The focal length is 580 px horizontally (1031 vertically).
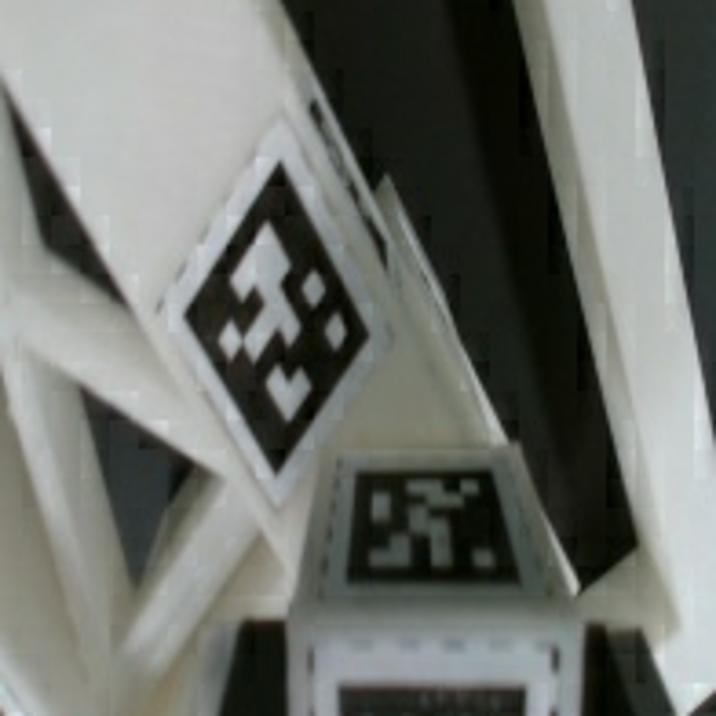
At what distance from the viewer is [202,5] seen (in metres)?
0.087

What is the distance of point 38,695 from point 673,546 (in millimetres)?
174

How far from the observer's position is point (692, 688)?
19.0 centimetres

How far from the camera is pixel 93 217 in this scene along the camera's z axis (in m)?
0.092

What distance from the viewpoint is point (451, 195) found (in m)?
0.188

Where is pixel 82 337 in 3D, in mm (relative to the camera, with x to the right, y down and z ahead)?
(-50, -2, 108)

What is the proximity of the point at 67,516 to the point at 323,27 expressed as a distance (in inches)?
4.21

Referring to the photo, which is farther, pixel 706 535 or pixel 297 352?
pixel 706 535

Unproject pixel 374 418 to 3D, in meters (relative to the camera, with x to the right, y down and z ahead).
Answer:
(0.003, 0.006, 0.101)

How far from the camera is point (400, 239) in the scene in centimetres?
18.7

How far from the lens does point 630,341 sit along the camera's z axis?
0.547ft

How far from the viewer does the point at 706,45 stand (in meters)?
0.180

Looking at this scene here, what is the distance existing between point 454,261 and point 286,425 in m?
0.104

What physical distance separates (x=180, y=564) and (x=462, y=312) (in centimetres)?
11.1

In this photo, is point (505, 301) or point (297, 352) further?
point (505, 301)

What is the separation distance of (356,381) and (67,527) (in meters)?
0.060

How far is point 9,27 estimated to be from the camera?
3.42 inches

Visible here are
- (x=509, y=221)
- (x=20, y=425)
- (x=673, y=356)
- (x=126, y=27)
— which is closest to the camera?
(x=126, y=27)

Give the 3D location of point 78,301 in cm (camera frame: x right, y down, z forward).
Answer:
(-5.2, -0.6, 11.0)

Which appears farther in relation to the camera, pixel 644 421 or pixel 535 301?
pixel 535 301

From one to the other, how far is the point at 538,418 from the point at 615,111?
0.230 feet

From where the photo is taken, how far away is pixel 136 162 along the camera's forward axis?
9.1 centimetres

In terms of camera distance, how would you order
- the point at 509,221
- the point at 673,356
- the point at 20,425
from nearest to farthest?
the point at 20,425 < the point at 673,356 < the point at 509,221
